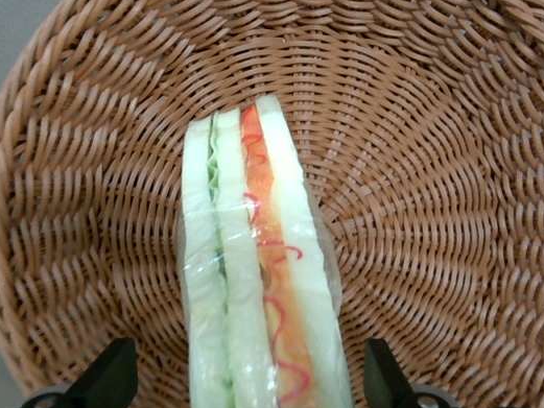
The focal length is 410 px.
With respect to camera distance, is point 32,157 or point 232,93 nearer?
point 32,157

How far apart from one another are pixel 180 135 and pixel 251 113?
5.3 cm

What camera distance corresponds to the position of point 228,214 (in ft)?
0.49

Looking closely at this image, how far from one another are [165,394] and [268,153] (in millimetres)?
149

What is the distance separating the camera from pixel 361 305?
0.730ft

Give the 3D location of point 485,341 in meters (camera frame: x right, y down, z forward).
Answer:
(0.116, 0.075, 0.214)

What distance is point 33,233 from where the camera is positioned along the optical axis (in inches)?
7.56

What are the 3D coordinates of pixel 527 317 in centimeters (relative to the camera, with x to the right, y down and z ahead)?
(13.1, 5.8, 20.0)

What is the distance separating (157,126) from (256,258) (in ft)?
0.37

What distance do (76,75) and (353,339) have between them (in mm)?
193

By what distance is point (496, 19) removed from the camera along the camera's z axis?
0.17 meters

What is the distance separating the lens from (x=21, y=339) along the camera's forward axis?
183mm

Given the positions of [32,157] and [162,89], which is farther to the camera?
[162,89]

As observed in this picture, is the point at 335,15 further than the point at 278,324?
Yes

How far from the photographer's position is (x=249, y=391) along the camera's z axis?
4.62 inches

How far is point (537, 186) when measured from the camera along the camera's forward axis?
19.7 centimetres

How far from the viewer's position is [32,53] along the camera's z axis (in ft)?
0.56

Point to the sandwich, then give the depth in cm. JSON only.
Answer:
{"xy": [260, 308], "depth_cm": 13.0}
